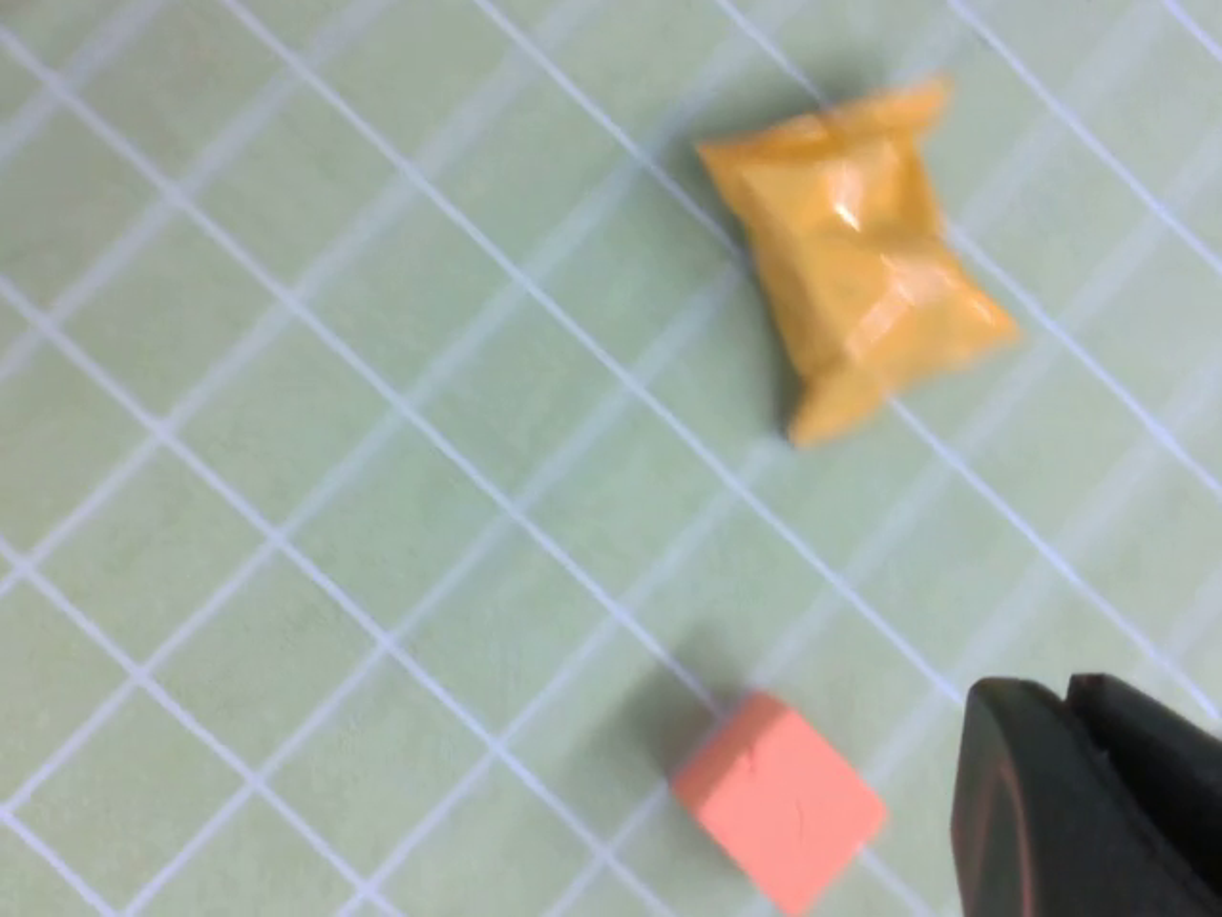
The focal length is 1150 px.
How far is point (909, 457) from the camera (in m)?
0.32
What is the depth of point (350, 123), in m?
0.31
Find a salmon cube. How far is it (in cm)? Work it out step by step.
Pixel: (776, 799)
Opposite edges: (714, 736), (845, 867)
Apparent span = √((845 − 714)² + (867 − 736)²) = 185 px
Actual span ≈ 4.5 cm
Distance from the camera = focal length × actual span / apparent span = 1150 × 4.5 / 185 = 28.0 cm
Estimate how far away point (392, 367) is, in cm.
30.8
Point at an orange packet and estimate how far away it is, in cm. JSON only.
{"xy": [848, 249], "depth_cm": 28.9}
